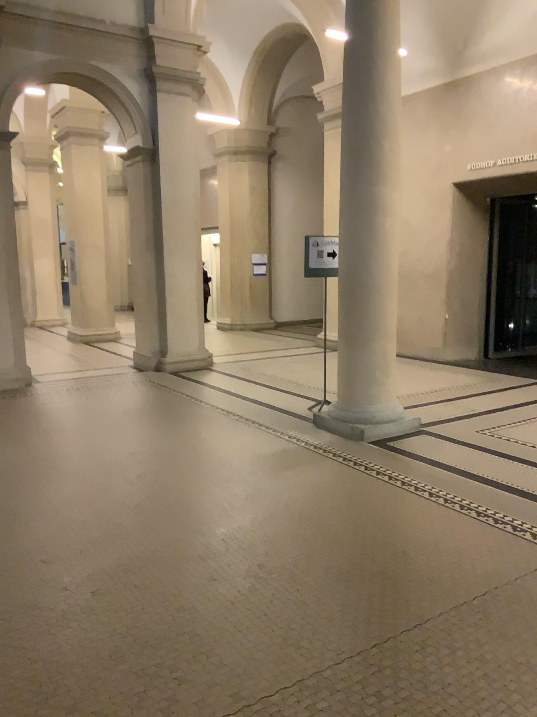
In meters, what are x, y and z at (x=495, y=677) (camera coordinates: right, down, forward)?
(0.85, 1.21, 2.21)

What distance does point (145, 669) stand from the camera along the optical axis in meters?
2.26

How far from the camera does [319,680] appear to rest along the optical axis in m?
2.19

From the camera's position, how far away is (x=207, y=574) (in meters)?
2.93

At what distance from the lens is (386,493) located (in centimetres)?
394

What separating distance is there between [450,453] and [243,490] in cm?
175

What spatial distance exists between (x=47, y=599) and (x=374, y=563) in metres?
1.58

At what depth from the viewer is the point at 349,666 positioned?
2.27m

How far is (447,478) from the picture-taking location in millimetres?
4184

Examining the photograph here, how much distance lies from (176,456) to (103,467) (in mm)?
562

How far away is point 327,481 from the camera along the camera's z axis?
4160 mm

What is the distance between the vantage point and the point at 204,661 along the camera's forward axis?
231 cm

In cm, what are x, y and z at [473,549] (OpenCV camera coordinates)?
(109, 105, 316)

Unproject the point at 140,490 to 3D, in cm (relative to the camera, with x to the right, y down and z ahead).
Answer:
(-86, 94, 400)

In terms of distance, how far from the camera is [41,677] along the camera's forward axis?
7.32ft

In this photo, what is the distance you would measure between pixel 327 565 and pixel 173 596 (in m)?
0.78
